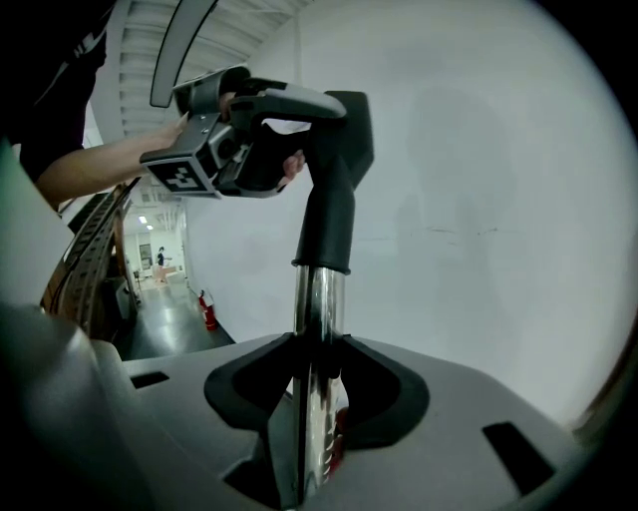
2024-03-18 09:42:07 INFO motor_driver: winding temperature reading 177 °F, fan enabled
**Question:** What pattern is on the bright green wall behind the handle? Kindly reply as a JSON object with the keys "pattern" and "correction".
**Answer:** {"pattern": null, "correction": "The wall is not bright green; it is a plain white or pale grey with a few dark marks."}

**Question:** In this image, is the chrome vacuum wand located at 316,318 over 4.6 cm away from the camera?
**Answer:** Yep.

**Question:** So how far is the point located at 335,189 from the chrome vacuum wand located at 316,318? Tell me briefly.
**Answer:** Somewhere around 9.3 cm.

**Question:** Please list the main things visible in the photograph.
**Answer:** Chrome tube, black handle, handheld device, arm, wall, corridor, distant person

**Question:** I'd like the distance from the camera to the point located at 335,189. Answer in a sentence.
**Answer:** The depth is 10.7 cm.

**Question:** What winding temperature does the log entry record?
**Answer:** 177 °F

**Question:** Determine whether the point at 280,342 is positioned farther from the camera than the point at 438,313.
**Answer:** Nope.

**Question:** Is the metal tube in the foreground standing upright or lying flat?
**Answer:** The metal tube is standing upright.

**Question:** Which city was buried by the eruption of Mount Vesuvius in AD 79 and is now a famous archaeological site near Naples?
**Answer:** Pompeii

